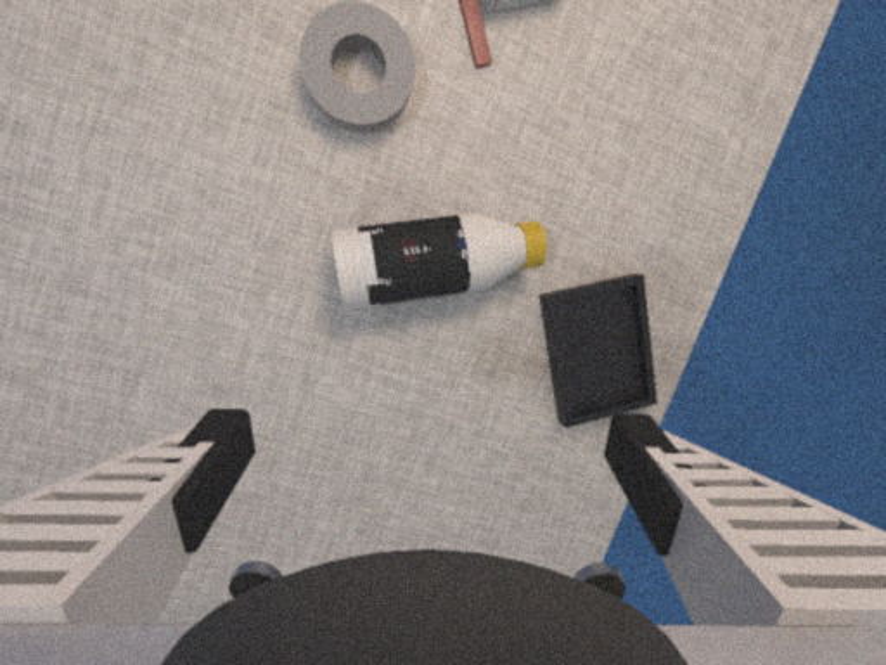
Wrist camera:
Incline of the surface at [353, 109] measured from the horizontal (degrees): 0 deg
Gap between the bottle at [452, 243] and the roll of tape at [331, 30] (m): 0.059 m
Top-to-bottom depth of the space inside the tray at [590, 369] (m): 0.008 m
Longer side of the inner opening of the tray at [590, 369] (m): 0.088 m
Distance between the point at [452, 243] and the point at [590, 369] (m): 0.152 m
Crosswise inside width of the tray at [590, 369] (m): 0.063 m
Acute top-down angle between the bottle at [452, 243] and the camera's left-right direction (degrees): 7 deg
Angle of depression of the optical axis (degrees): 76 deg
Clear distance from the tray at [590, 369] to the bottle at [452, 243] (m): 0.024 m
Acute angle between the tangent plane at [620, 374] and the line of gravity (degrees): 90 deg
